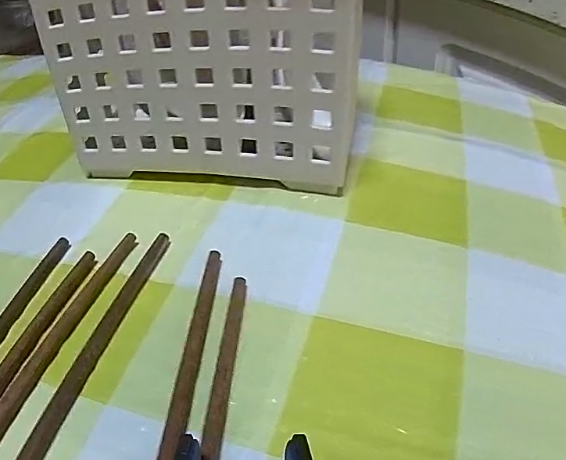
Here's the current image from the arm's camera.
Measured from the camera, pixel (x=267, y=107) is 21 cm away.
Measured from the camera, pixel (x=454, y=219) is 22 cm away.
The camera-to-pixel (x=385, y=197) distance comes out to 23 cm.
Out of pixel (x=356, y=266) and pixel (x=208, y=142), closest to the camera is pixel (x=356, y=266).
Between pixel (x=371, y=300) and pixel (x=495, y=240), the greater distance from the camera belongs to pixel (x=495, y=240).
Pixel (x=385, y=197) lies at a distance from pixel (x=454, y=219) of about 4 cm.
